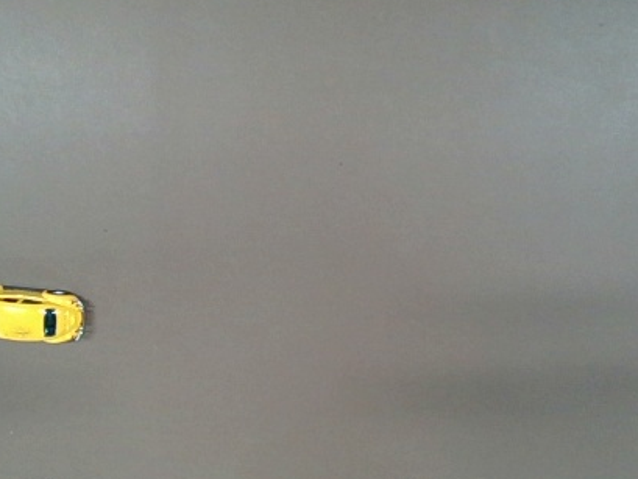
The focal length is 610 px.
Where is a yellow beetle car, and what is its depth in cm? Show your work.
Location: (14, 314)
Opposite edges: (21, 341), (27, 288)
Size in the image = √((27 − 21)² + (341 − 288)²) = 53 px
Physical size ≈ 4.7 cm
Distance from the camera = focal length × physical size ÷ size in the image = 610 × 4.7 ÷ 53 = 54.1 cm
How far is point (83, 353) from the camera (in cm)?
56.3
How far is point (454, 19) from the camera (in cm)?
50.1
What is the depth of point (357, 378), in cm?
55.8
